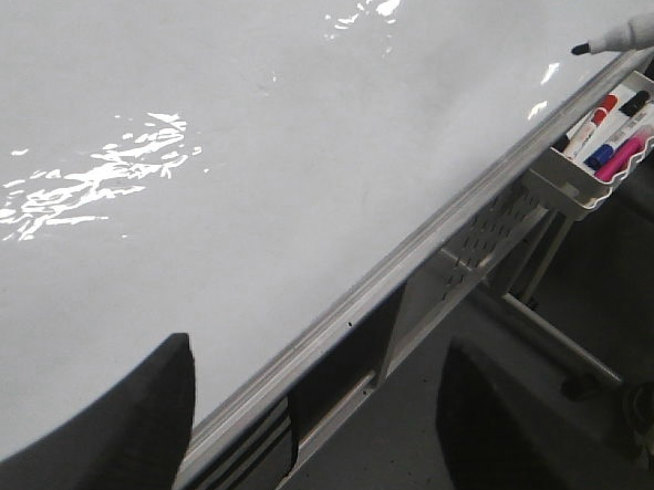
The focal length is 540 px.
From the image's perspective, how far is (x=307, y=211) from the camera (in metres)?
0.290

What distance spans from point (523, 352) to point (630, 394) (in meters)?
0.212

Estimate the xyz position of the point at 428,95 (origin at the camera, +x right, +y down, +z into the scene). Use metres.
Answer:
(0.062, -0.092, 0.332)

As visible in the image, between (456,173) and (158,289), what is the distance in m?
0.203

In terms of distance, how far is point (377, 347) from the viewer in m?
0.615

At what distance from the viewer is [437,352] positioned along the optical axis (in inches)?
48.25

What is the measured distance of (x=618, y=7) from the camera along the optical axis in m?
0.436

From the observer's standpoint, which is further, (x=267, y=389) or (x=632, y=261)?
(x=632, y=261)

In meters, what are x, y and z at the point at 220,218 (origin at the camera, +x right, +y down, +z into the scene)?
(-0.051, -0.013, 0.262)

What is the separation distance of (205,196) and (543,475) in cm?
20.9

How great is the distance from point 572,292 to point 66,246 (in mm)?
1272

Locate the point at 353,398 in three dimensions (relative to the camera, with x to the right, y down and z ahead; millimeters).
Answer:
(33, 194, 703)

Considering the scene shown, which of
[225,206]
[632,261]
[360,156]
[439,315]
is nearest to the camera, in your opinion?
[225,206]

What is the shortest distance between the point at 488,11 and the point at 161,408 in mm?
342

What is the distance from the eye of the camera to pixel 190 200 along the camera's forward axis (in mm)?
252

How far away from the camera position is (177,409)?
100mm

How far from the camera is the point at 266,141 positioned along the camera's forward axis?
271 mm

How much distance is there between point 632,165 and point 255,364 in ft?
1.690

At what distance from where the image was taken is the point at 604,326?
49.30 inches

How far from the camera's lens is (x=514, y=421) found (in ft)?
0.272

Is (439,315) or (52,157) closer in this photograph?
(52,157)

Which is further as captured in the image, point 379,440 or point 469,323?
point 469,323

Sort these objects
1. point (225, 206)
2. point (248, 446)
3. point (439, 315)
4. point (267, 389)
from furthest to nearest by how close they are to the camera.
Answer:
point (439, 315) > point (248, 446) > point (267, 389) > point (225, 206)
